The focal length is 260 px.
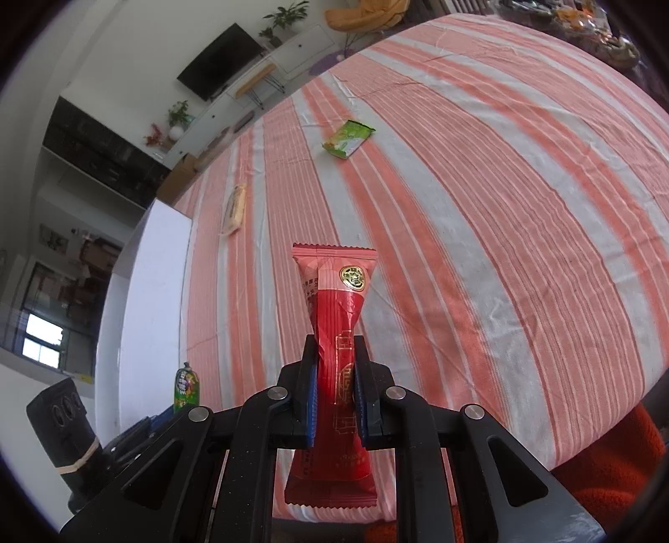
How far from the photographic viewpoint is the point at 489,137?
19.0 centimetres

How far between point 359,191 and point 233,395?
256mm

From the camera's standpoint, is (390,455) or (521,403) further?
(390,455)

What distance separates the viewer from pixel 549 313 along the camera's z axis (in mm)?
123

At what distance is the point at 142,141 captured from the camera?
217.8 centimetres

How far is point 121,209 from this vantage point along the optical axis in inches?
131.80

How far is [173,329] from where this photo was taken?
0.351 meters

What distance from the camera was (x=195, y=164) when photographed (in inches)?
94.46

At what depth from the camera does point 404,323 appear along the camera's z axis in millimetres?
181

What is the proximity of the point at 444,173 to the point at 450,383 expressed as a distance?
0.578ft

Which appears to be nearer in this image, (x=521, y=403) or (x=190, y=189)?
(x=521, y=403)

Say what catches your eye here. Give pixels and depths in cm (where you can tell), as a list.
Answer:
- red snack packet (335, 334): 10.3 cm
- orange-red cloth (619, 460)

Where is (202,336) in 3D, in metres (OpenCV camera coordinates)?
(-0.177, 0.084, 0.317)

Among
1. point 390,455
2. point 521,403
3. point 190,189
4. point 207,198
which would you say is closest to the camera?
point 521,403

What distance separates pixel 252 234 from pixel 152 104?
315.7 cm

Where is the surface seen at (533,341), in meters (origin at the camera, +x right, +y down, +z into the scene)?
(0.130, 0.042, 0.124)

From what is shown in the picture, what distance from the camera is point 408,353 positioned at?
17.0 cm

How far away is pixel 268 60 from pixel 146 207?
2.526 m
